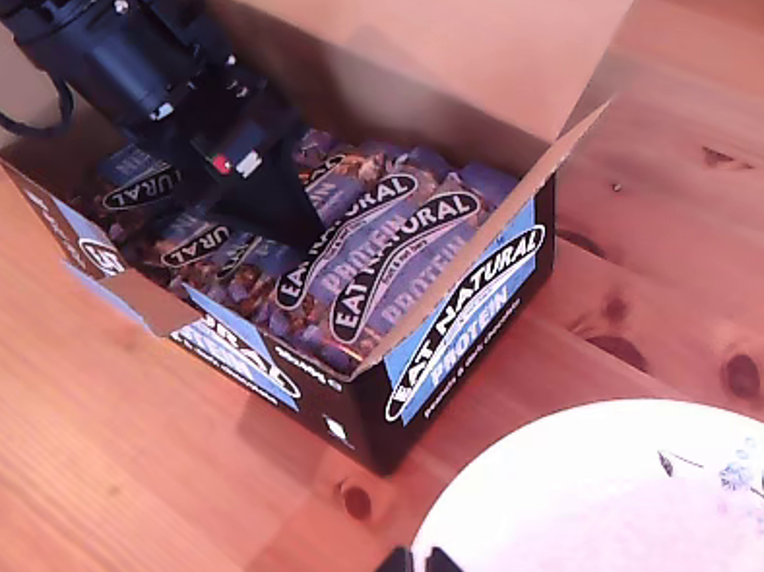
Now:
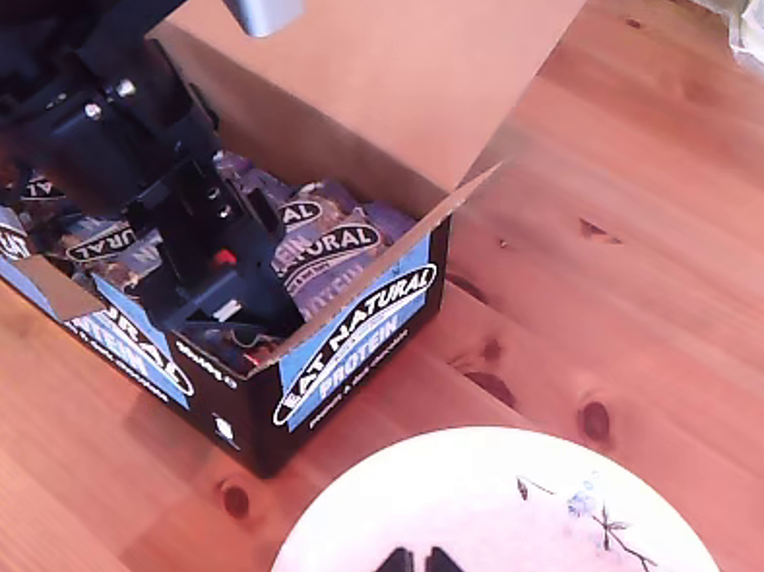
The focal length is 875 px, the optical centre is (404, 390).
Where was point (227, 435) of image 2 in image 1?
[340, 435]
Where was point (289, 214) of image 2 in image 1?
[383, 190]
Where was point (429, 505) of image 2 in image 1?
[564, 491]
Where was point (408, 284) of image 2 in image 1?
[515, 250]
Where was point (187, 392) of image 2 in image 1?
[294, 395]
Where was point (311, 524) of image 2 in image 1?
[437, 525]
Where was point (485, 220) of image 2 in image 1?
[594, 163]
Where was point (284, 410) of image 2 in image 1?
[395, 404]
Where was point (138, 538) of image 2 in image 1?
[263, 548]
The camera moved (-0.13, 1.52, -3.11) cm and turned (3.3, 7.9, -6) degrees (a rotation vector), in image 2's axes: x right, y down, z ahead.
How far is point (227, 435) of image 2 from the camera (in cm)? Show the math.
Same point in image 1: (340, 435)
Lens distortion: small
With the camera's turn undone = (340, 435) rotated by (-3.3, -7.9, 6) degrees = (209, 474)
Parallax in y = 474 - 435 = 39 px
Pixels from centre = 474 - 390 = 84 px
Depth = (focal length · move down - pixels from centre · move ahead) / parallax = (875 · 1.52 - 84 · (-3.11)) / 39 = (1330 - (-261.24)) / 39 = 1591.24 / 39 = 40.8 cm
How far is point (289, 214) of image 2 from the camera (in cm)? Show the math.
Same point in image 1: (383, 190)
Lens distortion: small
With the camera's turn undone = (383, 190) rotated by (-3.3, -7.9, 6) degrees = (281, 233)
Parallax in y = 233 - 214 = 19 px
Pixels from centre = 233 - 390 = -157 px
Depth = (focal length · move down - pixels from centre · move ahead) / parallax = (875 · 1.52 - (-157) · (-3.11)) / 19 = (1330 - 488.27) / 19 = 841.73 / 19 = 44.3 cm
